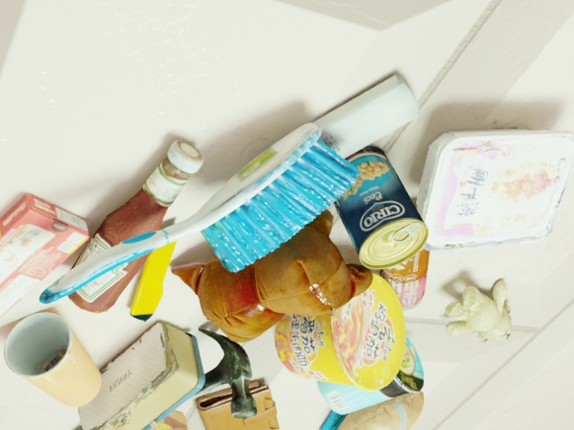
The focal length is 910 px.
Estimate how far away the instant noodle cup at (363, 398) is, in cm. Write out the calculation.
Endpoints: (325, 404), (420, 357)
Actual span ≈ 14.5 cm
Apparent span = √((420 − 325)² + (404 − 357)²) = 106 px
Depth = focal length × actual span ÷ apparent span = 910 × 14.5 ÷ 106 = 124.5 cm
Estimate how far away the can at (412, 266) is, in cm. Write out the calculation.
Endpoints: (410, 217), (400, 301)
Actual span ≈ 10.0 cm
Apparent span = √((410 − 400)² + (301 − 217)²) = 85 px
Depth = focal length × actual span ÷ apparent span = 910 × 10.0 ÷ 85 = 107.1 cm
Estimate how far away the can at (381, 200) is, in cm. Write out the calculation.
Endpoints: (350, 157), (407, 260)
Actual span ≈ 12.2 cm
Apparent span = √((407 − 350)² + (260 − 157)²) = 118 px
Depth = focal length × actual span ÷ apparent span = 910 × 12.2 ÷ 118 = 94.1 cm
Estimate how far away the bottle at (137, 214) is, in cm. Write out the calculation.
Endpoints: (196, 146), (77, 305)
Actual span ≈ 19.8 cm
Apparent span = √((196 − 77)² + (305 − 146)²) = 199 px
Depth = focal length × actual span ÷ apparent span = 910 × 19.8 ÷ 199 = 90.5 cm
